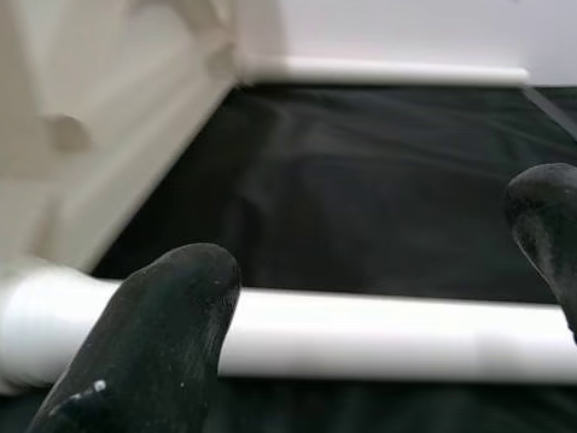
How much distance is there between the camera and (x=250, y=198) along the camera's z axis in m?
0.329

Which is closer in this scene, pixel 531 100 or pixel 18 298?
pixel 18 298

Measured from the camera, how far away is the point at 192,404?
7.5 centimetres

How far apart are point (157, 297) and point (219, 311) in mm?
14

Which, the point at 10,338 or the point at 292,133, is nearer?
the point at 10,338

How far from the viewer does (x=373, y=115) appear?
18.49 inches

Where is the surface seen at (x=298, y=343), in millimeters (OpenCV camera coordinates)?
(4, 50, 195)

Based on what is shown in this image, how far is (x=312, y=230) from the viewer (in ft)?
0.963

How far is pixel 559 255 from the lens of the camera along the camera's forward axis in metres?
0.079

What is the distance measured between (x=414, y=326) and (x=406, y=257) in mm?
76

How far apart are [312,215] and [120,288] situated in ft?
0.766

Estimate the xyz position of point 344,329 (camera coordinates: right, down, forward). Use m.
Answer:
(0.023, 0.045, 0.198)

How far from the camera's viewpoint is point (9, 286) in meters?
0.190

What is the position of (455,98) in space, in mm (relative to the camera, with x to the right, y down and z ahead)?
(187, -132, 527)

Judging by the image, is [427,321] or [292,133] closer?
[427,321]

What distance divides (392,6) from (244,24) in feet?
0.541

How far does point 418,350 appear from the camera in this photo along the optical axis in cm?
19.6

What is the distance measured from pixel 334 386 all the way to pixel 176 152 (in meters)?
0.244

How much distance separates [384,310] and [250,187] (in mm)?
166

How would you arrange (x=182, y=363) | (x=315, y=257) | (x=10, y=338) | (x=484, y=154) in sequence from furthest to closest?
(x=484, y=154) > (x=315, y=257) > (x=10, y=338) > (x=182, y=363)

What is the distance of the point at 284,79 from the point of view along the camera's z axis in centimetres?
54.1

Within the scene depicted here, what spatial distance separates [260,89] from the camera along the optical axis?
21.23 inches

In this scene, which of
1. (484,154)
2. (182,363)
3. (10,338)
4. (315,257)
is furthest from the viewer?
(484,154)
